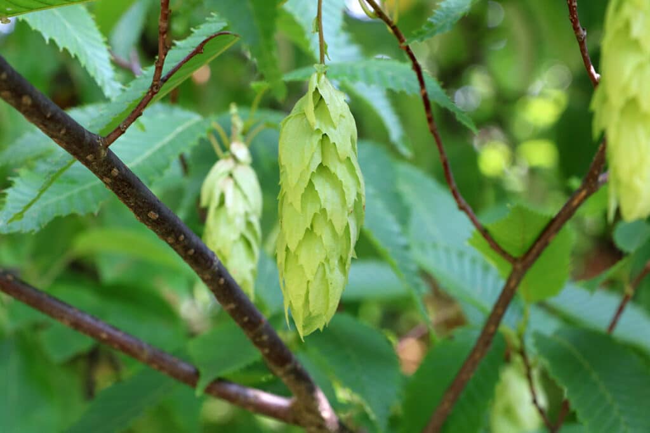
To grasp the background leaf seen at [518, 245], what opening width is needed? 3.0 centimeters
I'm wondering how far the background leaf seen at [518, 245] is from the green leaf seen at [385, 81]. 6.4 centimeters
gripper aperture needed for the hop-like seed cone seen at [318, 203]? 1.9 centimeters
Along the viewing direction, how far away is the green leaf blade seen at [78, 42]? 30.2 centimeters
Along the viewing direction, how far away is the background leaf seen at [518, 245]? 30.8 centimeters
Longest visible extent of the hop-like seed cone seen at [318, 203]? 5.9 centimeters
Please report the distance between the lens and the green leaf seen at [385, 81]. 29.8 centimeters
